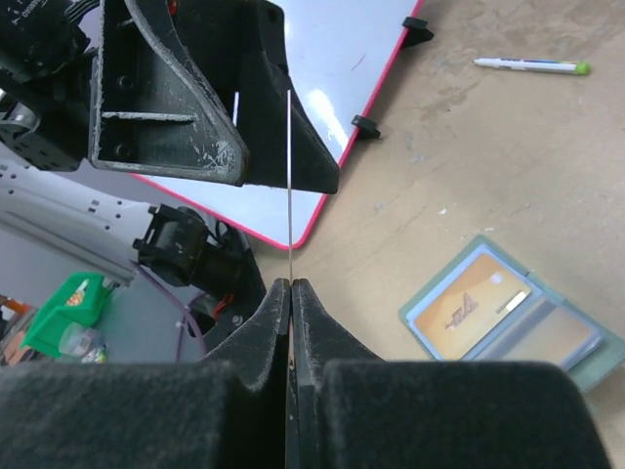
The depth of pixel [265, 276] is 573 mm.
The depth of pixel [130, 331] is 755 mm.
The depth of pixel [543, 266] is 335 mm.
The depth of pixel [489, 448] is 30 mm.
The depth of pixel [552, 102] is 404 mm.
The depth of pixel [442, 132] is 480 mm.
